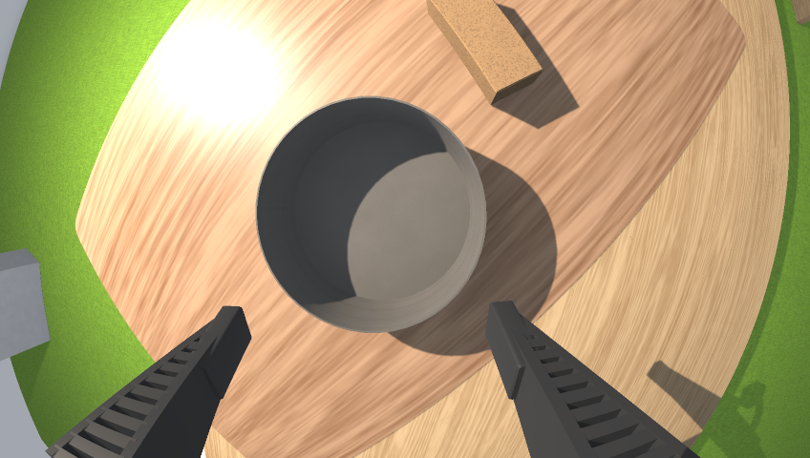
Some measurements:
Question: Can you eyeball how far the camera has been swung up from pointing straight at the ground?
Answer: 10°

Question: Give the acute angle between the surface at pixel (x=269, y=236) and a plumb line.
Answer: 2°

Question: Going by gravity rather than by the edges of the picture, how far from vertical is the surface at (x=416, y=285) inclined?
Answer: 89°

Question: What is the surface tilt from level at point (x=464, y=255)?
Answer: 81°

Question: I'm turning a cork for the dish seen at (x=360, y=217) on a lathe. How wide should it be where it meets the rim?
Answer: 12.9 centimetres

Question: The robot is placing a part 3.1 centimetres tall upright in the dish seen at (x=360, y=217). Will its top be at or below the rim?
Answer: yes

